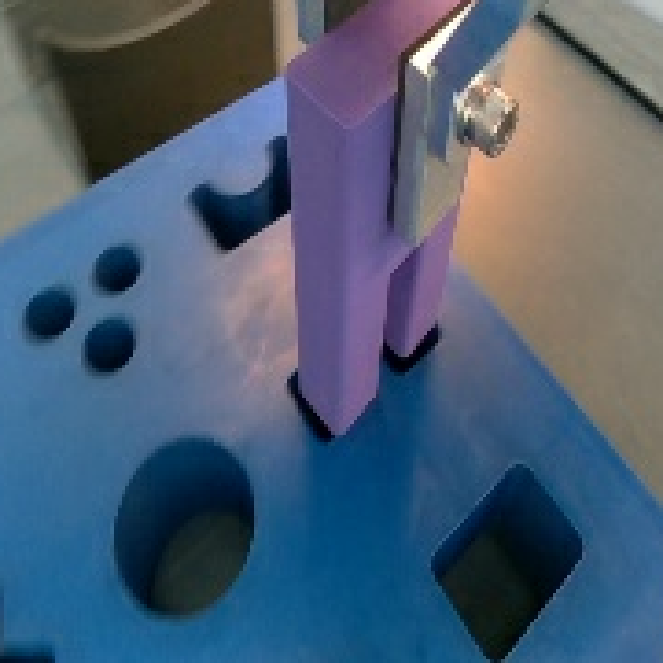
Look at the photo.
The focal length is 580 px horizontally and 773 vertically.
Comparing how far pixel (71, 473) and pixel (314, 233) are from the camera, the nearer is pixel (314, 233).
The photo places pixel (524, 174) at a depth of 31.4 cm.
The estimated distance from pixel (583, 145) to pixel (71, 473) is 29.0 cm.
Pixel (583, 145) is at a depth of 32.4 cm.
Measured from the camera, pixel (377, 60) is 12.1 cm away.
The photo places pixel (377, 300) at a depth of 16.1 cm.
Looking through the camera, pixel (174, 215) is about 23.2 cm away.
